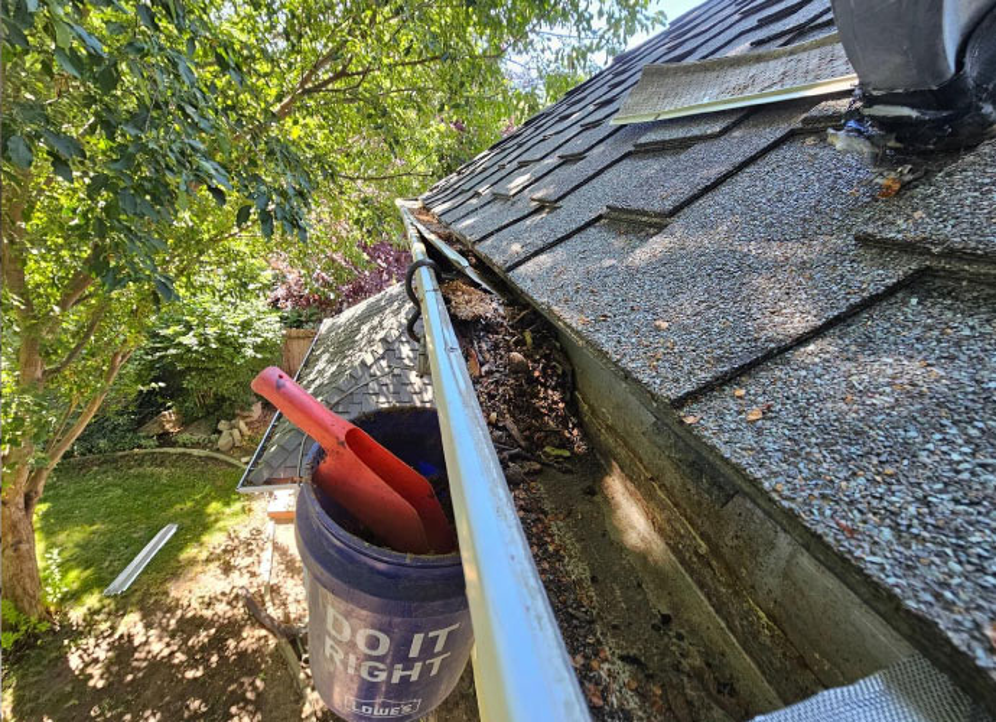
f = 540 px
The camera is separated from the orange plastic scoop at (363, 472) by 62.8 cm.
